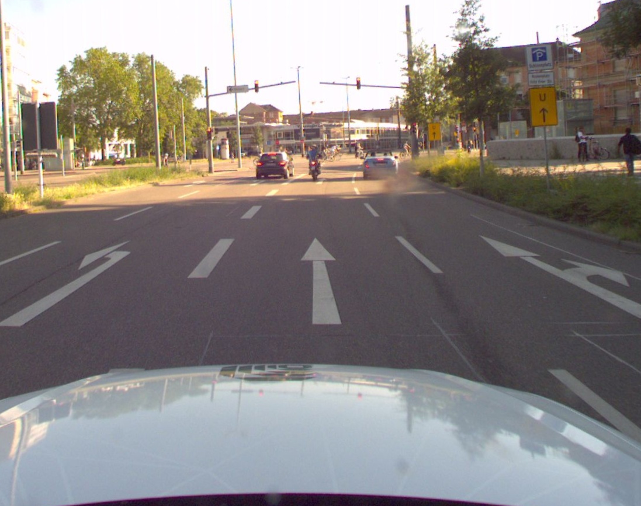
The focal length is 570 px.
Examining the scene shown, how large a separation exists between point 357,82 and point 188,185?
55.2ft

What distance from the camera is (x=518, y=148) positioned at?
4003cm

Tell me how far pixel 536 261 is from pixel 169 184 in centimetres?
2095

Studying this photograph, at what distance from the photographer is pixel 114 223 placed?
12270 mm

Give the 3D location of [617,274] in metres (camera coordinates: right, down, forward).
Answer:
(3.38, 0.19, 7.13)

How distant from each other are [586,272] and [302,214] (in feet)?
24.0

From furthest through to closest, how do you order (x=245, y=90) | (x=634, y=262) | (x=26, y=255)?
1. (x=245, y=90)
2. (x=26, y=255)
3. (x=634, y=262)

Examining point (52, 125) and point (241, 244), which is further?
point (52, 125)

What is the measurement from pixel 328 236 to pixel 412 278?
3.26m

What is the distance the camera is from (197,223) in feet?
39.9

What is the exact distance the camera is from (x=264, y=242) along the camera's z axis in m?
9.61

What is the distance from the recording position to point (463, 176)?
19.9 metres

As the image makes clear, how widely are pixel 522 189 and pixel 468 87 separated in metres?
5.87

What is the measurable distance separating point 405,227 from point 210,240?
149 inches

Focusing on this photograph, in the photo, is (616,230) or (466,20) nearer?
(616,230)

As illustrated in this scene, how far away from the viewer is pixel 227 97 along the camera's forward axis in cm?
3692

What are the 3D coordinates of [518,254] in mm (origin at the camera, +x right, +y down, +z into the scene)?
(2693, -25, 8385)

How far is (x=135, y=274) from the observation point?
720 cm

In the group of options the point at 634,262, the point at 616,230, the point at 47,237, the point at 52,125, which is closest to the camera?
the point at 634,262

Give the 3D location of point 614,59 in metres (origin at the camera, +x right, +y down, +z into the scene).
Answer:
(4.24, -2.80, 8.40)

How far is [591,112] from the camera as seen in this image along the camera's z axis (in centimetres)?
4664

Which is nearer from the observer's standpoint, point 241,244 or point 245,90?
point 241,244

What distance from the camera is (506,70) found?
57.3 feet
